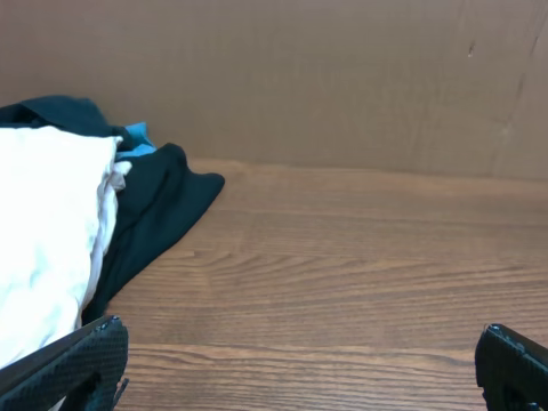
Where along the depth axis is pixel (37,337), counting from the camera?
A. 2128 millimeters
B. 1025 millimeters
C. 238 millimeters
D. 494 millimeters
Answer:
C. 238 millimeters
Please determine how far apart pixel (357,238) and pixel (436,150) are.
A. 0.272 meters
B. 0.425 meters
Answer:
A. 0.272 meters
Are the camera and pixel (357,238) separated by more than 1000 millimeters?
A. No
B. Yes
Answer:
A. No
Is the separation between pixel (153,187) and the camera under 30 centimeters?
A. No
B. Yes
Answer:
A. No
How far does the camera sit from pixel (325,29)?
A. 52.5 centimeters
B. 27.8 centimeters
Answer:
A. 52.5 centimeters
